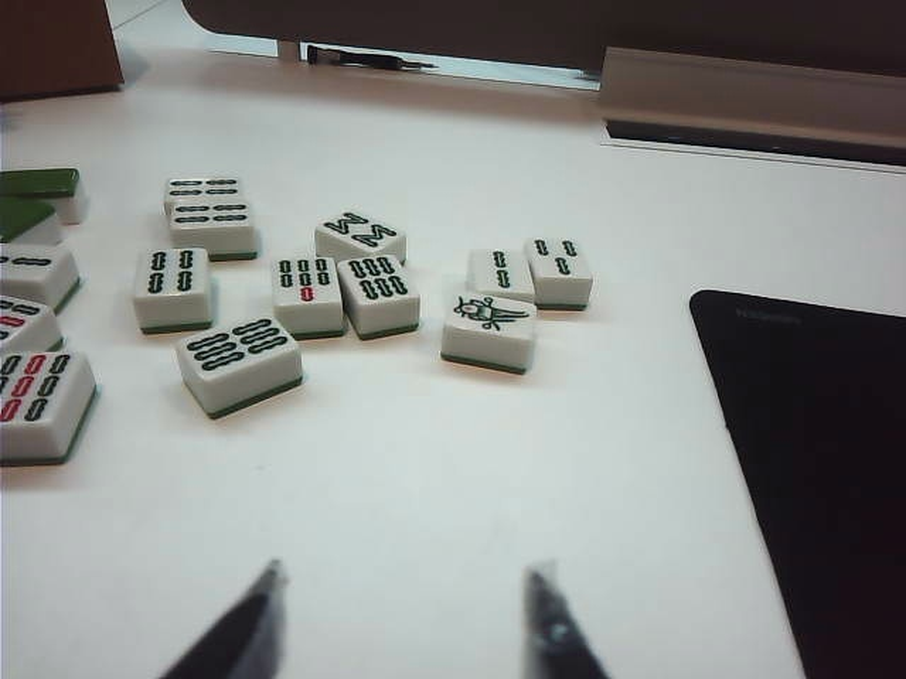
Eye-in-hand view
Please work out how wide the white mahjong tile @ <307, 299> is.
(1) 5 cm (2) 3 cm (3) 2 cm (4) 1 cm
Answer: 2
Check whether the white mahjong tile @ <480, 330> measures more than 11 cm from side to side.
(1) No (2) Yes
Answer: 1
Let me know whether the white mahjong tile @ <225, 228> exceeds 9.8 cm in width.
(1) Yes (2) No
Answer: 2
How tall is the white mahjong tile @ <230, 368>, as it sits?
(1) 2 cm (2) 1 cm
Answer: 1
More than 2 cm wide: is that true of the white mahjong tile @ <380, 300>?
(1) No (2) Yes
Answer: 2
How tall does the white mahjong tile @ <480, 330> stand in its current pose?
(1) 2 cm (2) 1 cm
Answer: 1
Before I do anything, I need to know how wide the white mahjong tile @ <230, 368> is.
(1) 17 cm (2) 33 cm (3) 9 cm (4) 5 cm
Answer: 4
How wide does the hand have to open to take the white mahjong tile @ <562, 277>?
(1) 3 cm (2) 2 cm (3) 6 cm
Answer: 1
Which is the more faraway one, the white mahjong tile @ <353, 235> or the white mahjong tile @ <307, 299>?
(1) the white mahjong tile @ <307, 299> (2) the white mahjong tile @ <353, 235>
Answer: 2
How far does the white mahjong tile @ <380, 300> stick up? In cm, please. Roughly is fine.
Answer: 2 cm
